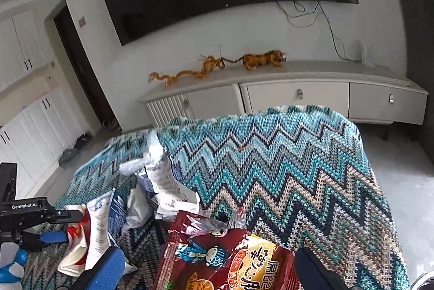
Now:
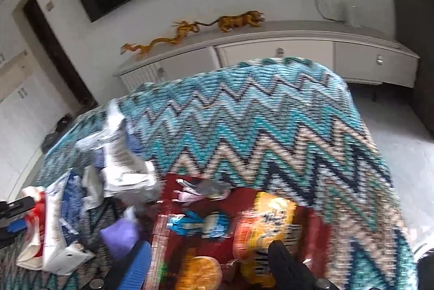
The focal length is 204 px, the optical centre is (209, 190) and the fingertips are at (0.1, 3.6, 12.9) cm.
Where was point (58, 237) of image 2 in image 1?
[100, 249]
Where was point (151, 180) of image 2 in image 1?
[197, 209]
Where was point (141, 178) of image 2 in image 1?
[190, 206]
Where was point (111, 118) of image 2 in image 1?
[153, 148]
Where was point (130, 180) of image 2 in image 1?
[181, 207]
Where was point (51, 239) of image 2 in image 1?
[94, 250]
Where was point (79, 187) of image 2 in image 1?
[121, 207]
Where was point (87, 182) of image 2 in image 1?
[132, 203]
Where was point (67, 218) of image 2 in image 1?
[112, 233]
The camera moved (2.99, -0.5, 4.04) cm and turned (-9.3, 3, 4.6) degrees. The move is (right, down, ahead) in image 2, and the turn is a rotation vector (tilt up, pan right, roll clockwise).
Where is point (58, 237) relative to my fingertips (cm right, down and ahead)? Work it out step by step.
Match in image 1: (100, 249)
Lens distortion: too large to triangulate
Depth by eye ≈ 16.4 cm
Right of the camera ≈ -15.7 cm
Down from the camera ≈ 4.9 cm
From the fingertips = (right, down, depth) − fingertips = (-15.7, 4.9, 16.4) − (0.1, 3.6, 12.9) = (-15.8, 1.3, 3.5) cm
Is that point where the fingertips would close? no
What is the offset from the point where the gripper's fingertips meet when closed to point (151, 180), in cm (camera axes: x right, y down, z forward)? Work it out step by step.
Match in image 1: (197, 209)
Lens distortion: small
Corrected for the turn = (197, 209) rotated by (9.3, -3, -4.6) degrees = (187, 177)
Parallax in x = 187 − 151 = 36 px
Pixels from centre = 187 − 209 = -22 px
Depth = (focal length × move right − pixels from centre × move ahead) / parallax = (204 × 2.99 − (-22) × 4.04) / 36 = (609.96 − (-88.88)) / 36 = 698.84 / 36 = 19.4 cm
Right of the camera ≈ -5.7 cm
Down from the camera ≈ -1.0 cm
From the fingertips = (right, down, depth) − fingertips = (-5.7, -1.0, 19.4) − (0.1, 3.6, 12.9) = (-5.8, -4.6, 6.5) cm
Is that point where the fingertips would close? no
